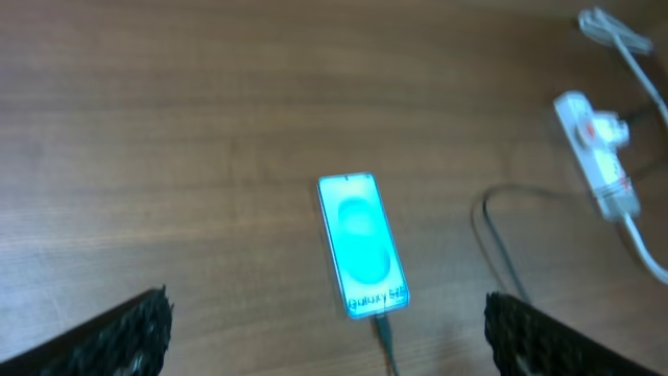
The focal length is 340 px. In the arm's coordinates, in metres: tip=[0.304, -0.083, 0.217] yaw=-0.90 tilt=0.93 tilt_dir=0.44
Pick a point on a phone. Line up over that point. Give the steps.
Phone: pixel (367, 264)
Going straight down, the gripper lands at: (255, 335)
Gap right in the picture ≈ 0.105 m
Gap up in the picture ≈ 0.069 m
Picture right, in the arm's axes = (cos(yaw), sin(yaw)) = (cos(-0.90), sin(-0.90)) = (0.622, -0.783)
Picture up, in the arm's axes = (-sin(yaw), cos(yaw)) = (0.783, 0.622)
Move = gap right * picture right + gap up * picture up = 0.105 * (0.622, -0.783) + 0.069 * (0.783, 0.622) = (0.119, -0.039) m
New position = tip + move = (0.304, -0.083) + (0.119, -0.039) = (0.423, -0.122) m
Length of the move = sqrt(0.119^2 + (-0.039)^2) = 0.125 m
Lined up already (within 0.02 m)? 0.125 >= 0.02, so no
